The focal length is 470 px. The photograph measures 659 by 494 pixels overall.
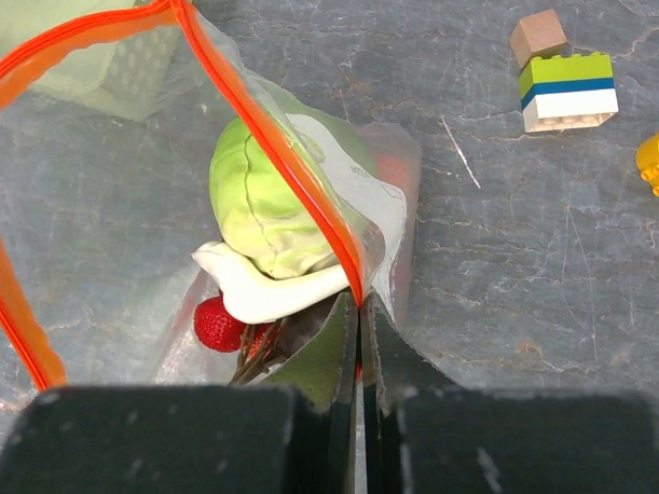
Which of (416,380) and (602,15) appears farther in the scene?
(602,15)

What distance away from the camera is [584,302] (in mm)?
359

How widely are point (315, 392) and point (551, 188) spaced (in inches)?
14.10

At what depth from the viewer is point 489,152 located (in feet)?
1.248

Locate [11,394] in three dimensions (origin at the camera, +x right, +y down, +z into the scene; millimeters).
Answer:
(-251, 117, 386)

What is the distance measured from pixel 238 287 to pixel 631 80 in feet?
1.216

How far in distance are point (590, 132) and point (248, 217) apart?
30.8 cm

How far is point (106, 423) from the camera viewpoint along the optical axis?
3.4 centimetres

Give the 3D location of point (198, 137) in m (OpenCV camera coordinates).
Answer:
(-0.108, -0.091, 0.397)

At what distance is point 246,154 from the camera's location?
0.750 ft

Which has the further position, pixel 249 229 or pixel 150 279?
pixel 150 279

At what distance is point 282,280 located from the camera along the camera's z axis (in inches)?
9.75

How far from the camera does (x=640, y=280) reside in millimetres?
358

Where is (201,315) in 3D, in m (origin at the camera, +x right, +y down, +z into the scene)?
(-0.080, 0.043, 0.299)

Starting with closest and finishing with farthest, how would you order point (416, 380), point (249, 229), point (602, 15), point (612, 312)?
point (416, 380) < point (249, 229) < point (612, 312) < point (602, 15)

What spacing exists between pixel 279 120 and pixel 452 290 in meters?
0.265

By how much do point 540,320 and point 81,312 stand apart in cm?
36.7

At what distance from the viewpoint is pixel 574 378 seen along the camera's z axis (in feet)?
1.157

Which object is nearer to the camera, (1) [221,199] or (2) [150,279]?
(1) [221,199]

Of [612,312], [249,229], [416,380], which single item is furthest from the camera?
[612,312]

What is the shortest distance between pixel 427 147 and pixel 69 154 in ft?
0.962

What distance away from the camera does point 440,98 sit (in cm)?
38.9

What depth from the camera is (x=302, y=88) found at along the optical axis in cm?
40.0
